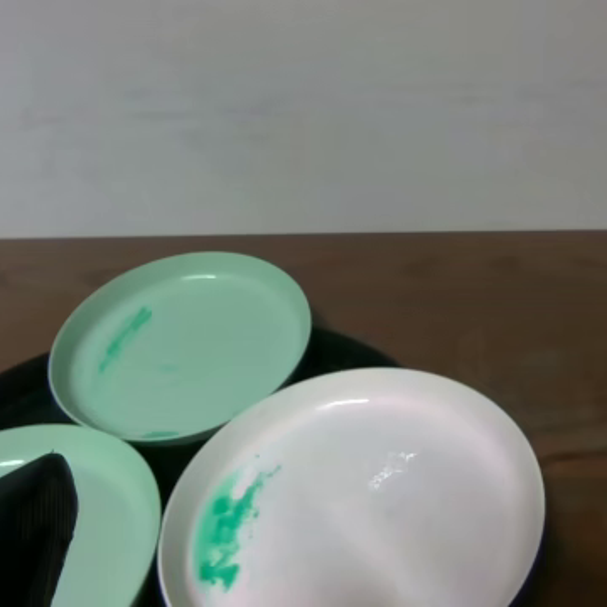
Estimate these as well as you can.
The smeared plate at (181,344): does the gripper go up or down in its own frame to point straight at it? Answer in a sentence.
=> In gripper coordinates, pointing straight at the smeared plate at (181,344) requires the gripper to move down.
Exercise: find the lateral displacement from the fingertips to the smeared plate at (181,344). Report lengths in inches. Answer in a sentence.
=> To be in line with the smeared plate at (181,344), the fingertips should slide 4.5 inches to the left.
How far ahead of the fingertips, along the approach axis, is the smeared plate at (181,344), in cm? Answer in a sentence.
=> Along the tool axis, the smeared plate at (181,344) sits beyond the tool tip by 27.8 centimetres.
